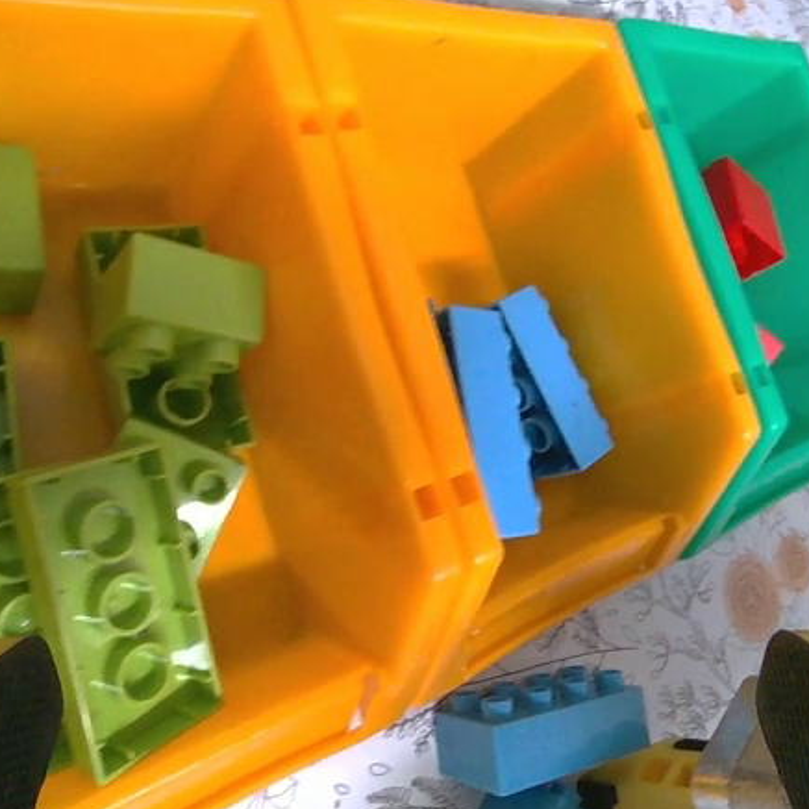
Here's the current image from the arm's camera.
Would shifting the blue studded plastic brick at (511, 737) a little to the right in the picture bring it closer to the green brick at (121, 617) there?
No.
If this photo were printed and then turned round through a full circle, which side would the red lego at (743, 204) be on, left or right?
Right.
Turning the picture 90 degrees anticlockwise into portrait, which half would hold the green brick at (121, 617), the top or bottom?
Bottom.
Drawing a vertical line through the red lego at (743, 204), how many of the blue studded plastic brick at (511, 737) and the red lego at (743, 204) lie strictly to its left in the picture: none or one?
One.
